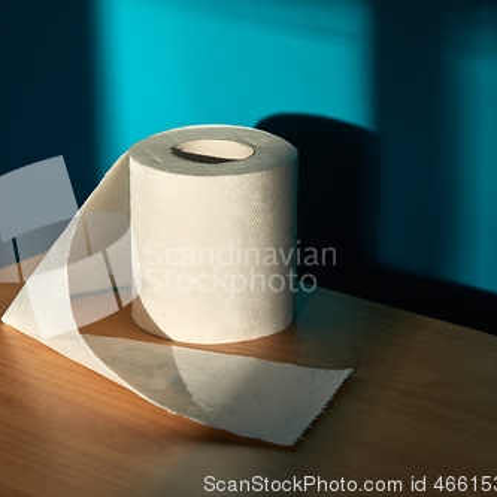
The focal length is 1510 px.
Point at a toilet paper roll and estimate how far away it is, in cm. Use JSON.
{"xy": [182, 230], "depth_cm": 88.0}
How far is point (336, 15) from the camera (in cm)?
96.4
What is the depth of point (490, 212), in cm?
94.3
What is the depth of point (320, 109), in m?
0.993
